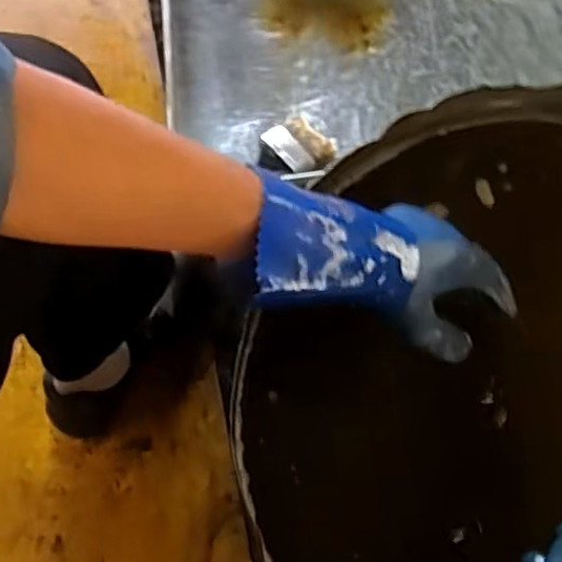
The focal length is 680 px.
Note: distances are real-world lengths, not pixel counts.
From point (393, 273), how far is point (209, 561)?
53.7 cm

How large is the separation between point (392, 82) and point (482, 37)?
0.150 meters

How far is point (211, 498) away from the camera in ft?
2.756

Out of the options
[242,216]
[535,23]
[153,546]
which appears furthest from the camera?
[535,23]

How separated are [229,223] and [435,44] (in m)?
0.670

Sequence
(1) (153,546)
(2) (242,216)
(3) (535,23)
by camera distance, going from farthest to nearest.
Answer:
(3) (535,23)
(1) (153,546)
(2) (242,216)

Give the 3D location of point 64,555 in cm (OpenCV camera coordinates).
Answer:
(-26.5, 33.6, 82.6)

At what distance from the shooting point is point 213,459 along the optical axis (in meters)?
0.850

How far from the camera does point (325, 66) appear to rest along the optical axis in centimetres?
93.6

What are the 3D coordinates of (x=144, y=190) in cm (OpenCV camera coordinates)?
(-7.7, -5.0, 38.5)

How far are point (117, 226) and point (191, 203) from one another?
4.6 centimetres

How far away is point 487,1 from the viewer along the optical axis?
3.230 feet

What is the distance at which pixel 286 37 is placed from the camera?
0.958 metres

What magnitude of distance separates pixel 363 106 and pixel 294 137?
11.5 centimetres

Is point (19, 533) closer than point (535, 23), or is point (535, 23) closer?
point (19, 533)

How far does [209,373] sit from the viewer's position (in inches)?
35.63

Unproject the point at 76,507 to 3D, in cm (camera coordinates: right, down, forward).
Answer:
(-25.5, 28.4, 84.5)

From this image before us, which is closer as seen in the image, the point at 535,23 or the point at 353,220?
the point at 353,220

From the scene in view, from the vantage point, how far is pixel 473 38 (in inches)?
37.71

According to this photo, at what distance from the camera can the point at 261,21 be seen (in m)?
0.972

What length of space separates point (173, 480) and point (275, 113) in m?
0.486

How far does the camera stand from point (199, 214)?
1.320 ft
